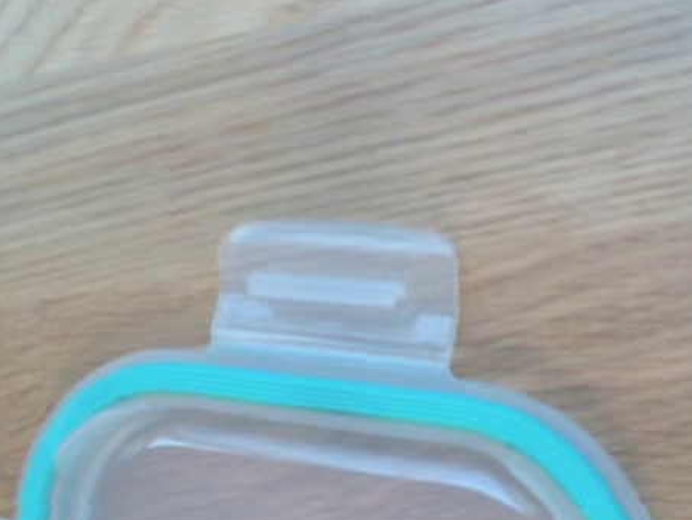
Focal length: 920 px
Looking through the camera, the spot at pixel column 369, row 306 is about 0.179 metres away.
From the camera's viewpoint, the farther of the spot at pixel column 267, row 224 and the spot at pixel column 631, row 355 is the spot at pixel column 267, row 224.
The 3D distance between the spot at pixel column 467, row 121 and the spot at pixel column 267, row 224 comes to 0.046 metres.
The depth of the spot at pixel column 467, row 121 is 0.176 metres.
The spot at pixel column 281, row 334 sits 0.185 metres from the camera.
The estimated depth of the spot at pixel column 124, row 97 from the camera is 0.205 metres.
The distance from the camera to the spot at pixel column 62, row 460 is 0.195 metres.
